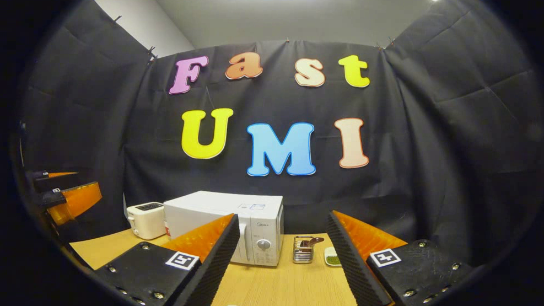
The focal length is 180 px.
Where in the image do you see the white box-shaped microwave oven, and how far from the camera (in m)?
[263,228], 0.482 m

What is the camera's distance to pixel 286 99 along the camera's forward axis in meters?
0.922

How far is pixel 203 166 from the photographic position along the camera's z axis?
0.905 metres

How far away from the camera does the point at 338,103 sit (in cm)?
89.5

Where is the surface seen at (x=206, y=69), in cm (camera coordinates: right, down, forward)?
(-45.0, -62.4, 99.6)

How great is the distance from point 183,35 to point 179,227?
9.726ft

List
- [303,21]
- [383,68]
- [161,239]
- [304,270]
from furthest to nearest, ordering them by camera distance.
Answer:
[303,21], [383,68], [161,239], [304,270]

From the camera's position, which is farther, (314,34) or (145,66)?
(314,34)

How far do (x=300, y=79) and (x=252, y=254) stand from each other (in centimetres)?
99.5

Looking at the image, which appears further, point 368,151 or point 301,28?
point 301,28

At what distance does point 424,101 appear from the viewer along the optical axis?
24.75 inches

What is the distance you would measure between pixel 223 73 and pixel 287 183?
85.0 cm

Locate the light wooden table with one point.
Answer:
[280,292]

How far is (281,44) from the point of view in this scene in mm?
987

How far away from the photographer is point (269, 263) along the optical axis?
0.475 m

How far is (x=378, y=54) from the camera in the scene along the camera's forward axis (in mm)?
911

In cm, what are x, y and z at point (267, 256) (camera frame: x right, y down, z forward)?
(-2.1, 37.9, 47.8)

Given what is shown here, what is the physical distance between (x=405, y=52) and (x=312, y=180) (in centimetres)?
106.5

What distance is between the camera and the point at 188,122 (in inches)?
36.92
